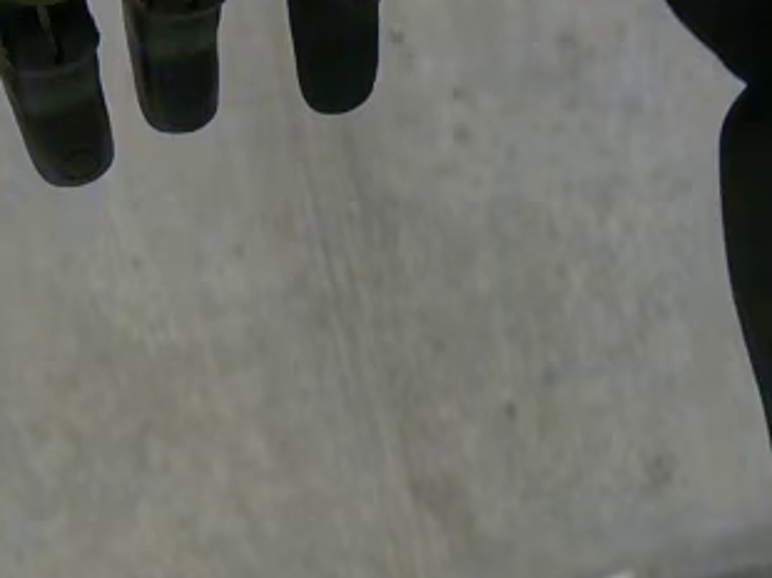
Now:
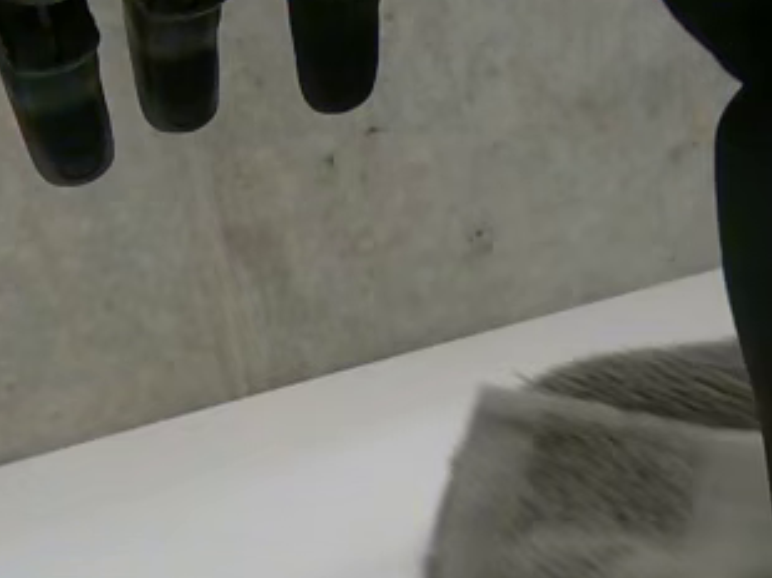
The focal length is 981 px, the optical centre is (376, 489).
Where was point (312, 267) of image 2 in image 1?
[496, 511]
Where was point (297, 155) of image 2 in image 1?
[478, 408]
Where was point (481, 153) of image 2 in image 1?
[656, 387]
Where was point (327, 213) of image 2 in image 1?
[508, 458]
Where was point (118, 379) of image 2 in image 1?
out of view
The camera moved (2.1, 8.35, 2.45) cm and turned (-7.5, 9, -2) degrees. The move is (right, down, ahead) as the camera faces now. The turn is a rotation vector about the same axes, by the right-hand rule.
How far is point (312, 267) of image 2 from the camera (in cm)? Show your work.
In image 1: (496, 511)
Lens distortion: small
Corrected for the turn = (496, 511) rotated by (7.5, -9, 2) degrees = (343, 384)
Shift in y = 384 − 267 = 117 px
Pixels from centre = 384 − 489 = -105 px
Depth = (focal length × move down − pixels from centre × move ahead) ÷ shift = (981 × 8.35 − (-105) × 2.45) ÷ 117 = (8191.35 − (-257.25)) ÷ 117 = 8448.6 ÷ 117 = 72.2 cm
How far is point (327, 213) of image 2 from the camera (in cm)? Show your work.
In image 1: (508, 458)
Lens distortion: small
Corrected for the turn = (508, 458) rotated by (7.5, -9, 2) degrees = (357, 331)
Shift in y = 331 − 213 = 118 px
Pixels from centre = 331 − 489 = -158 px
Depth = (focal length × move down − pixels from centre × move ahead) ÷ shift = (981 × 8.35 − (-158) × 2.45) ÷ 118 = (8191.35 − (-387.1)) ÷ 118 = 8578.45 ÷ 118 = 72.7 cm
